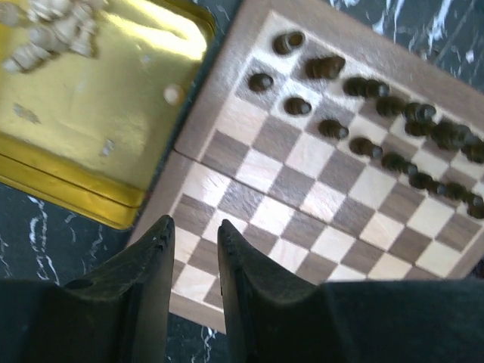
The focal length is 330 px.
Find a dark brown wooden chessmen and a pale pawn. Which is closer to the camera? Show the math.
Dark brown wooden chessmen: at (289, 41), depth ≈ 20.8 cm
Pale pawn: at (30, 54), depth ≈ 24.1 cm
Depths: 20.8 < 24.1
Closer: dark brown wooden chessmen
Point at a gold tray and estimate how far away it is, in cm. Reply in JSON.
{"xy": [24, 128], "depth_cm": 27.5}
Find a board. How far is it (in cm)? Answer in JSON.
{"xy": [327, 212], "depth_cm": 27.5}
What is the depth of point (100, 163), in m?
0.28
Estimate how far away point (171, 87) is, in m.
0.24
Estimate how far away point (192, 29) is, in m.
0.25
